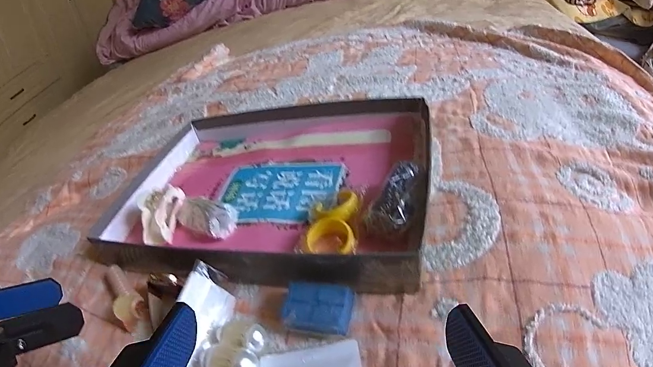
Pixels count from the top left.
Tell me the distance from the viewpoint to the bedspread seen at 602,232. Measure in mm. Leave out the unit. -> 218
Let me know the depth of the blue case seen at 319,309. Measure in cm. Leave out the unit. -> 22.2
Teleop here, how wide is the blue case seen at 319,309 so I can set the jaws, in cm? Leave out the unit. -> 4.4
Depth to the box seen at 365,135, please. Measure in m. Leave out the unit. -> 0.395
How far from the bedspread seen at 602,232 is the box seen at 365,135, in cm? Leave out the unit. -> 26.3
